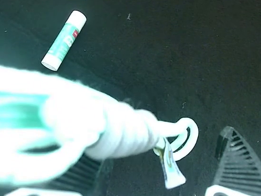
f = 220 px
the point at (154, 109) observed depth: 27.2 cm
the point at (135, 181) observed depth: 24.3 cm
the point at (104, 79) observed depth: 29.1 cm
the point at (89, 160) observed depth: 9.9 cm
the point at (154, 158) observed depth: 25.1 cm
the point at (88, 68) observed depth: 29.8 cm
